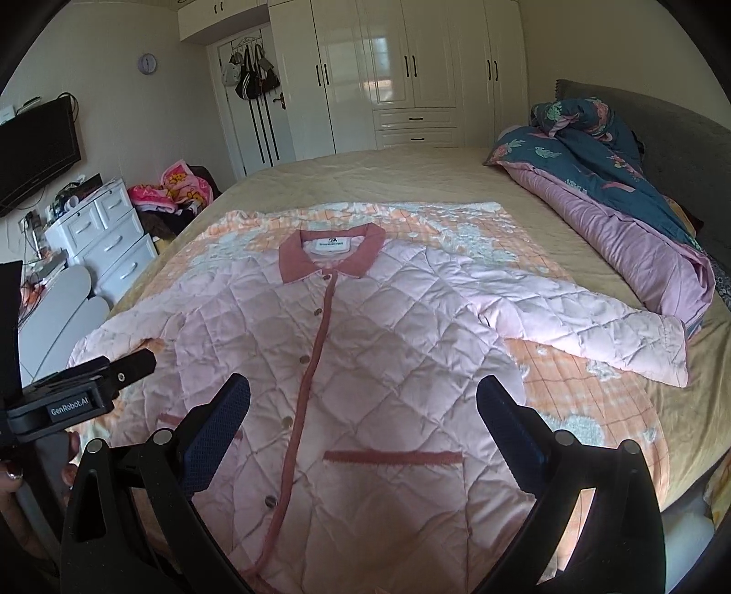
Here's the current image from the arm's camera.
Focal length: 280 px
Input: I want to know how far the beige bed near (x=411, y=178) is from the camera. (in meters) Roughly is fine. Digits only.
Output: 1.05
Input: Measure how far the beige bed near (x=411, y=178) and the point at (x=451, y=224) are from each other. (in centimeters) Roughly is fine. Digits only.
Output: 47
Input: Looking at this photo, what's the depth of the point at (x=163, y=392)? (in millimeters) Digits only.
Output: 331
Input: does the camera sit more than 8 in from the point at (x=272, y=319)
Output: yes
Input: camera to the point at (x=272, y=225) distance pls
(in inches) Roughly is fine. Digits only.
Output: 31
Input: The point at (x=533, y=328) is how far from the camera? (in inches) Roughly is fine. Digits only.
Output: 14
